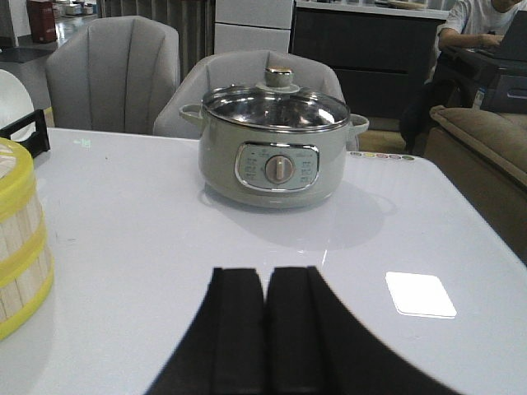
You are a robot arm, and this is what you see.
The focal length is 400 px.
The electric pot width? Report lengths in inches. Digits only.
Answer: 9.9
